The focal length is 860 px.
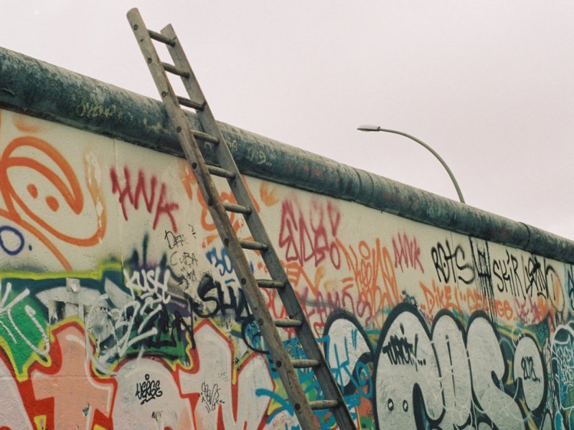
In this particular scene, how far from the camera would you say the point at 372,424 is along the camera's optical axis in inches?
276

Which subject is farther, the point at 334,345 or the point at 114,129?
the point at 334,345

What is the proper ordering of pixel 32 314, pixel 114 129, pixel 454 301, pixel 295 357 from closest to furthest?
pixel 32 314 < pixel 114 129 < pixel 295 357 < pixel 454 301

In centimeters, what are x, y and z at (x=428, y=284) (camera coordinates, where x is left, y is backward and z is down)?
(-137, -830, 67)

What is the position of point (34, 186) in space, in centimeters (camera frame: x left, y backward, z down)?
(135, -455, -15)

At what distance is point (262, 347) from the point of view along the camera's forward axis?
5938 mm

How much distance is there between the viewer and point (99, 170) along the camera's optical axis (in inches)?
197

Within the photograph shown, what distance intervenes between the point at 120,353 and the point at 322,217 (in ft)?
8.53

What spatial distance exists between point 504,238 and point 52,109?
21.0ft

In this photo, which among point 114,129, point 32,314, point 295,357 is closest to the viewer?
point 32,314

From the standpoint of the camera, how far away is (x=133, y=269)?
5027mm

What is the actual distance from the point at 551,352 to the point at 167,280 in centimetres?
682

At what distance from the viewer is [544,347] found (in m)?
10.5

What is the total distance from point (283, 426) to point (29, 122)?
9.05ft

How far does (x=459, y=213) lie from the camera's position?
891cm

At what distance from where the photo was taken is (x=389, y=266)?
25.4ft

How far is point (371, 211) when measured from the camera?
766 cm

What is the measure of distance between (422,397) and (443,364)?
23.6 inches

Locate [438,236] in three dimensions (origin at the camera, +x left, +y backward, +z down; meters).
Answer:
(-1.54, -8.70, 0.22)

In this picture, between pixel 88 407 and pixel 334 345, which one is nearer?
pixel 88 407

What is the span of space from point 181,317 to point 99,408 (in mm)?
868

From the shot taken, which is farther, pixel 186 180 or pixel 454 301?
pixel 454 301

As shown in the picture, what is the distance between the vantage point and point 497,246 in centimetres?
984
